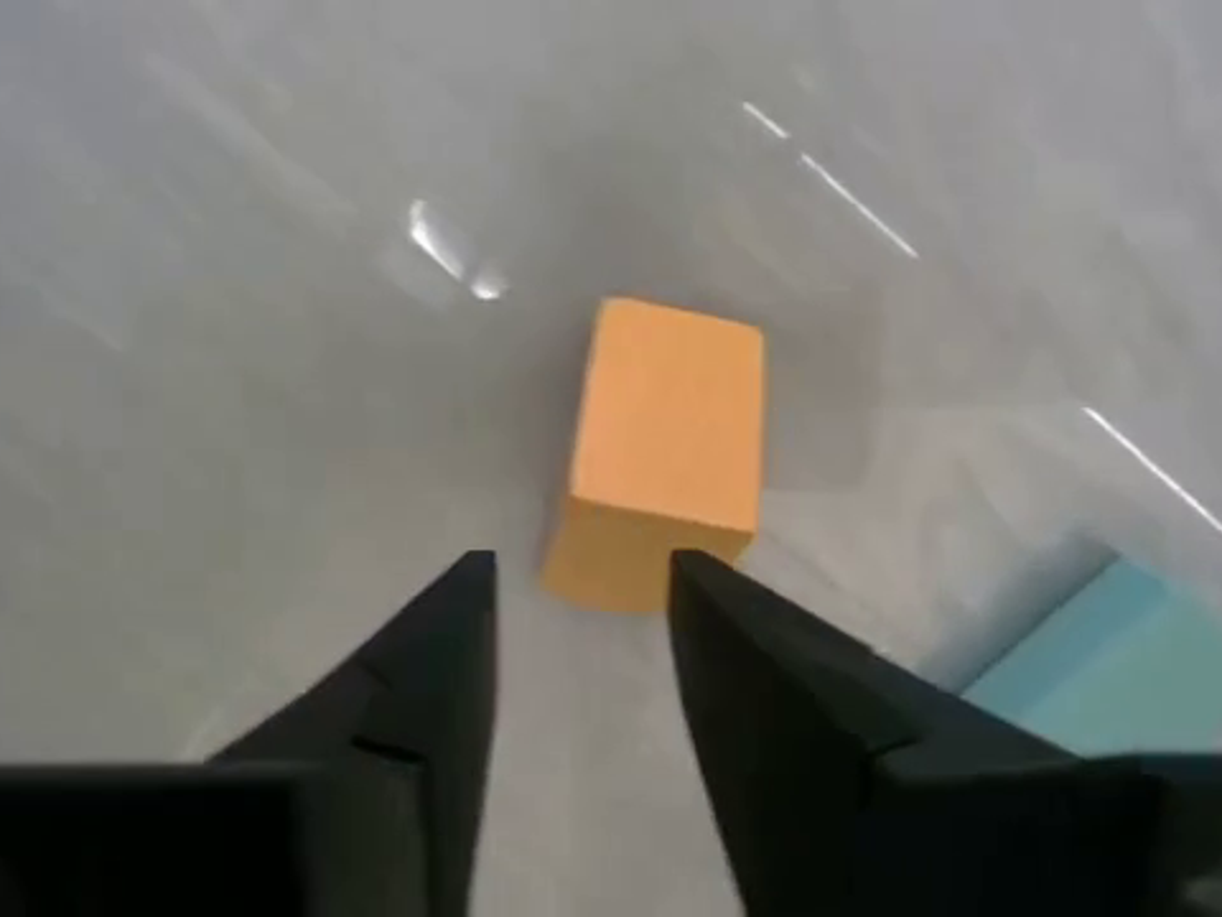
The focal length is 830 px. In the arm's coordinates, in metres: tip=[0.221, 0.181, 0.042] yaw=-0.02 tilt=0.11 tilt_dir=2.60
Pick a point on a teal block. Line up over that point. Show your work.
Teal block: pixel (1116, 648)
Spot straight below the gripper: (607, 529)
Offset right in the image ≈ 0.093 m
Offset up in the image ≈ -0.026 m
Image right, in the arm's axes = (cos(yaw), sin(yaw)) = (cos(-0.02), sin(-0.02)) = (1.000, -0.020)
Image up, in the arm's axes = (-sin(yaw), cos(yaw)) = (0.020, 1.000)
Move = offset right * image right + offset up * image up = 0.093 * (1.000, -0.020) + (-0.026) * (0.020, 1.000) = (0.092, -0.028) m
New position = tip + move = (0.221, 0.181) + (0.092, -0.028) = (0.313, 0.153) m
Length of the move = sqrt(0.092^2 + (-0.028)^2) = 0.096 m
Lined up to begin with (within 0.02 m)? 0.096 >= 0.02, so no
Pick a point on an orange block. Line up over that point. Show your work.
Orange block: pixel (663, 447)
Spot straight below the gripper: (607, 529)
Offset right in the image ≈ 0.009 m
Offset up in the image ≈ 0.012 m
Image right, in the arm's axes = (cos(yaw), sin(yaw)) = (cos(-0.02), sin(-0.02)) = (1.000, -0.020)
Image up, in the arm's axes = (-sin(yaw), cos(yaw)) = (0.020, 1.000)
Move = offset right * image right + offset up * image up = 0.009 * (1.000, -0.020) + 0.012 * (0.020, 1.000) = (0.009, 0.012) m
New position = tip + move = (0.221, 0.181) + (0.009, 0.012) = (0.230, 0.193) m
Length of the move = sqrt(0.009^2 + 0.012^2) = 0.015 m
Lined up to begin with (within 0.02 m)? 0.015 < 0.02, so yes
